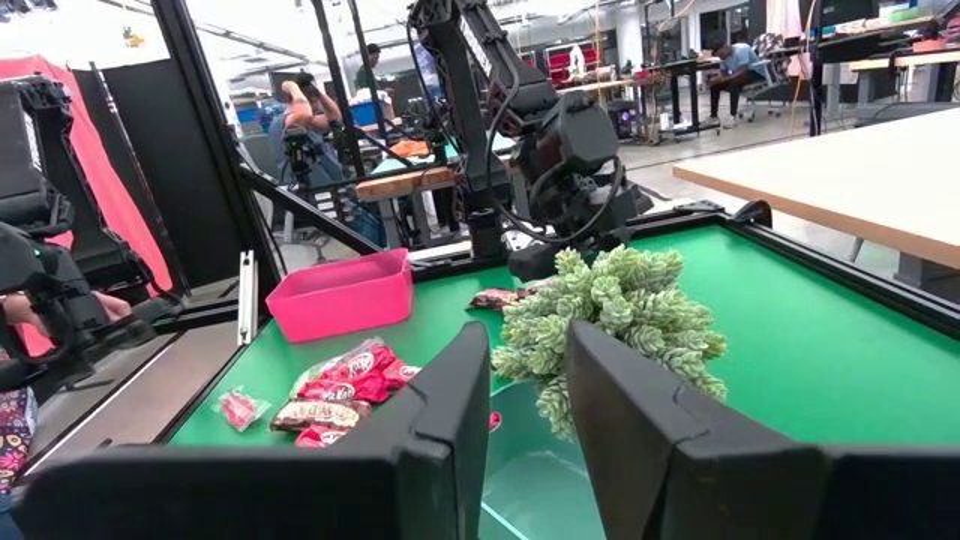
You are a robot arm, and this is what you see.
The green spiky plant at (668, 329) appears at a camera distance of 30.8 centimeters.
The side-to-side move that centers the gripper on the green spiky plant at (668, 329) is 10.9 centimeters right.
The lateral move that lines the hand up with the dark brown candy bar at (305, 413) is 17.2 centimeters left.
Along where the gripper points, the separation between its tips and the dark brown candy bar at (305, 413) is 27.5 centimeters.
